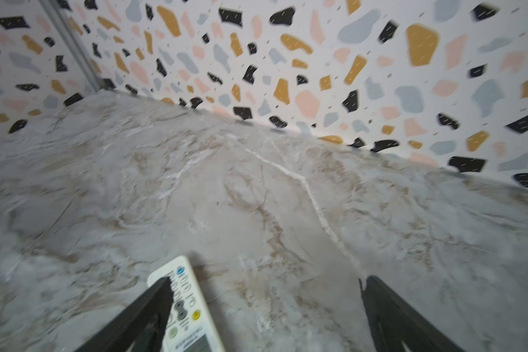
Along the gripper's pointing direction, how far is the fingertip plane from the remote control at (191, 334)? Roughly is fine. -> 5 centimetres in the pointing direction.
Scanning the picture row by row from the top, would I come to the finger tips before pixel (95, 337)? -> Yes.
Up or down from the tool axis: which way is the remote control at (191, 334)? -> It's down in the gripper's frame.
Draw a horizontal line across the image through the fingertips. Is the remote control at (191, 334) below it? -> Yes.
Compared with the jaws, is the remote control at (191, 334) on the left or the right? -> left
